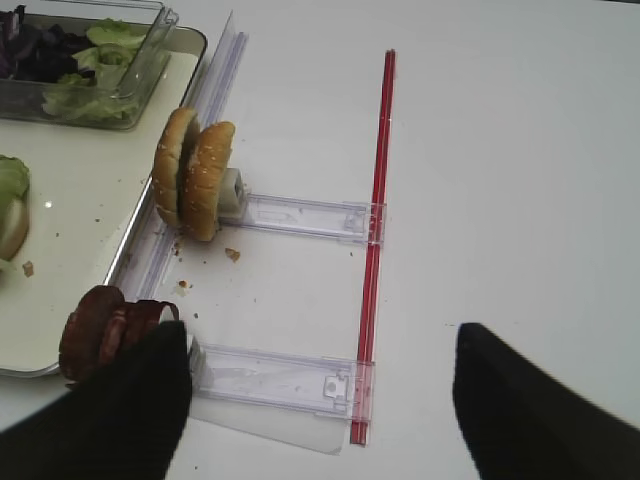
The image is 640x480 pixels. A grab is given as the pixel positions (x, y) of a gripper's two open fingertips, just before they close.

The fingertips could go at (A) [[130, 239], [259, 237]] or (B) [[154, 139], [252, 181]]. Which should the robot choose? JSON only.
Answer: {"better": "B", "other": "misses"}

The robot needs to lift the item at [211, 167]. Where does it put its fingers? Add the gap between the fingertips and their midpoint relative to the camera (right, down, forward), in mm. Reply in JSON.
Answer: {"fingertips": [[142, 154], [258, 183]], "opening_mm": 90, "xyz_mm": [-89, -40, 352]}

